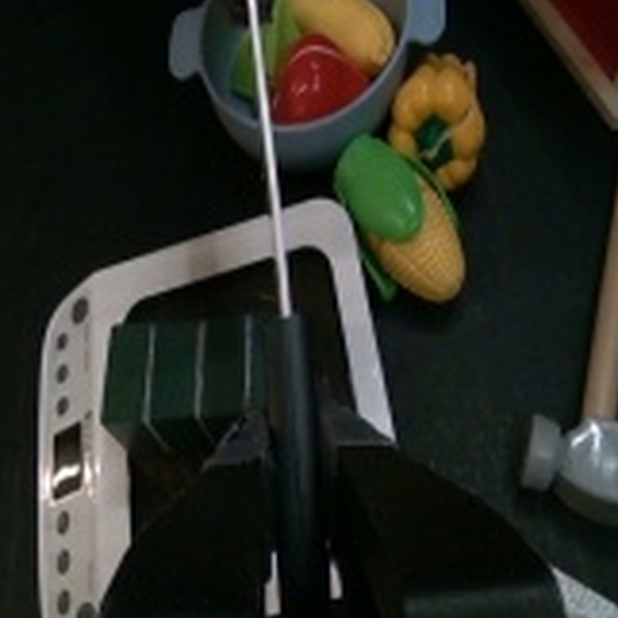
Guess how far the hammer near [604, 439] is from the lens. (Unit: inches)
11
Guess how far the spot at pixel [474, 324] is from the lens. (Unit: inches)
14
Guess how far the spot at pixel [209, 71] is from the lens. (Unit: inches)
15
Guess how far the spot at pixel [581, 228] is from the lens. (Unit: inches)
14
